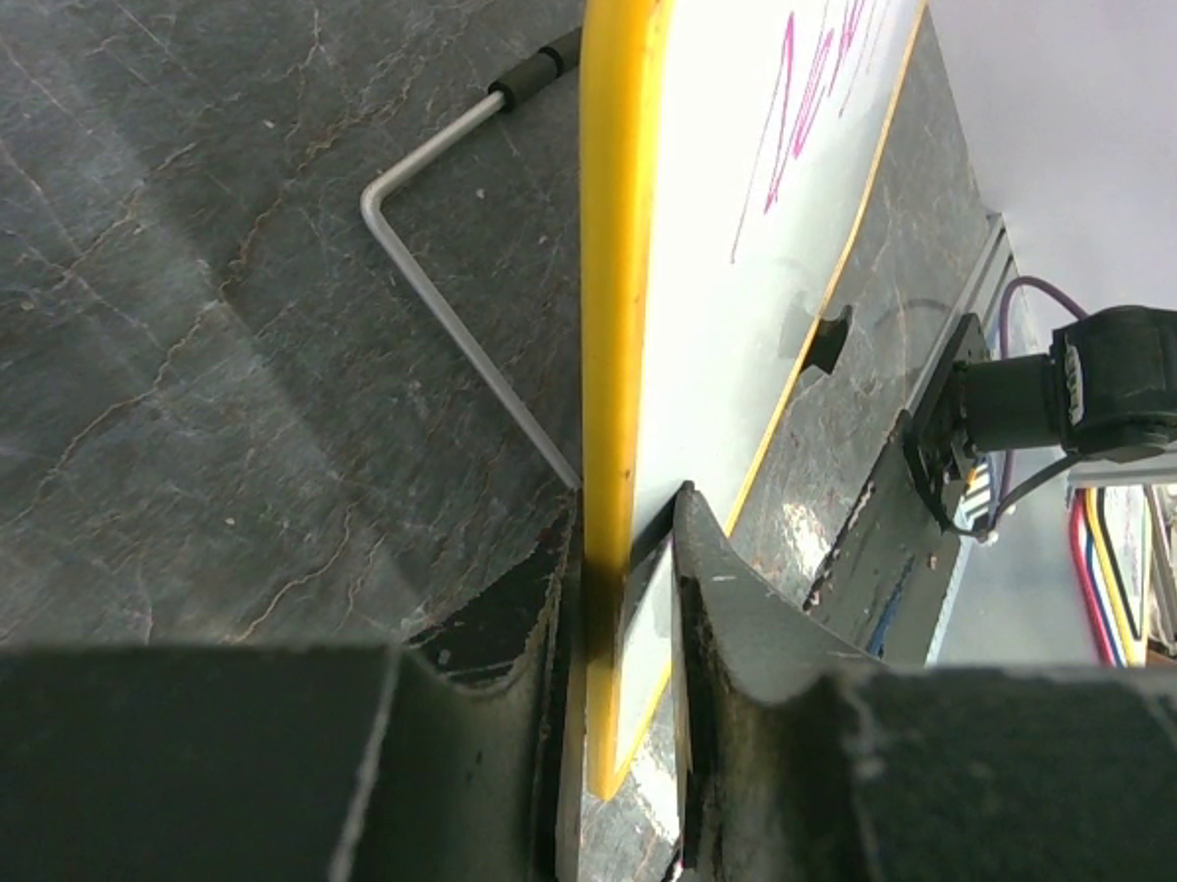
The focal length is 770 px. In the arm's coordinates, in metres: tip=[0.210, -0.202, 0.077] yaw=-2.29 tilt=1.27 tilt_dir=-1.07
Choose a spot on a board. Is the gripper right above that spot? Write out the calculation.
Board: at (744, 60)
Going straight down, the gripper lands at: (414, 535)
Error right in the picture ≈ -0.045 m (as if seen from straight overhead; perspective puts the point's pixel right of the landing spot)
Error up in the picture ≈ 0.045 m
Picture right, in the arm's axes = (cos(yaw), sin(yaw)) = (cos(-2.29), sin(-2.29)) = (-0.659, -0.752)
Picture up, in the arm's axes = (-sin(yaw), cos(yaw)) = (0.752, -0.659)
Move = error right × picture right + error up × picture up = -0.045 × (-0.659, -0.752) + 0.045 × (0.752, -0.659) = (0.063, 0.004) m
Target = tip + move = (0.210, -0.202) + (0.063, 0.004) = (0.273, -0.198) m
Length of the move = √(0.063² + 0.004²) = 0.063 m
Lined up (within 0.02 m)? 0.063 ≥ 0.02, so no
